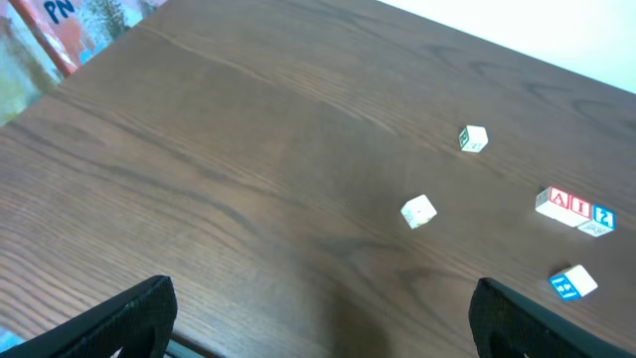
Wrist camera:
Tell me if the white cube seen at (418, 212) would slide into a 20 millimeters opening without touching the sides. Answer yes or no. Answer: no
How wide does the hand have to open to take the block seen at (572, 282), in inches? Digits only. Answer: 1.7
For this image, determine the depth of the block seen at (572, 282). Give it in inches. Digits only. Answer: 15.6
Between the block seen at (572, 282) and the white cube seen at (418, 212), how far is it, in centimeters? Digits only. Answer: 20.4
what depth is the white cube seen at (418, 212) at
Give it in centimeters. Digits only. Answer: 42.4
